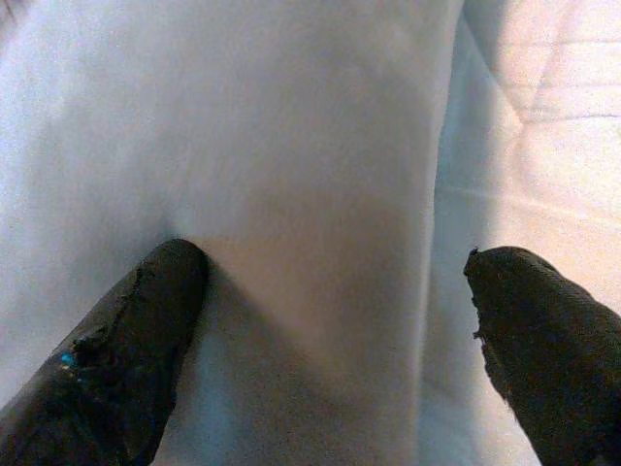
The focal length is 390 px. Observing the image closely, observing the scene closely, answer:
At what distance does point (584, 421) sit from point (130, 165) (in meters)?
0.11

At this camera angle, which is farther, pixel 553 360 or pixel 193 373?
pixel 193 373

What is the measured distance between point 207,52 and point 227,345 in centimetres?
7.5

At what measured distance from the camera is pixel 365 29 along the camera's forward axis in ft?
0.35

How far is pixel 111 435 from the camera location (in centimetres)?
6.0

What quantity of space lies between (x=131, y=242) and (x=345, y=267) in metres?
0.05

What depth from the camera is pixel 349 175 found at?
0.10 metres

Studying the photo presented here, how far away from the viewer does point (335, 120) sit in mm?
102

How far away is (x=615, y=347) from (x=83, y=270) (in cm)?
10.9

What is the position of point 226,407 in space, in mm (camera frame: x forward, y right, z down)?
(94, -19, 42)

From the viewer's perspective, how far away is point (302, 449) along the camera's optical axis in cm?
9.4

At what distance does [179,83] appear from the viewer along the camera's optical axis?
0.335 ft

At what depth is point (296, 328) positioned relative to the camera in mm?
96

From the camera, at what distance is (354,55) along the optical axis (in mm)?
106

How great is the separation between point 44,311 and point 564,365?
0.11 metres

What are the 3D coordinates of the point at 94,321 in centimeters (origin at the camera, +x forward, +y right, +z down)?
(6.5, -3.5, 1.5)

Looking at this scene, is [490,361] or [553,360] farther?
[490,361]

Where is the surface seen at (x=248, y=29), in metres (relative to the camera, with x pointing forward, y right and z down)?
(0.103, -0.015, -0.053)

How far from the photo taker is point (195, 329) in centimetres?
9.9

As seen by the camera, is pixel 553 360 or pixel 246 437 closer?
pixel 553 360

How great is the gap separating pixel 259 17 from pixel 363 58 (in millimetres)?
29
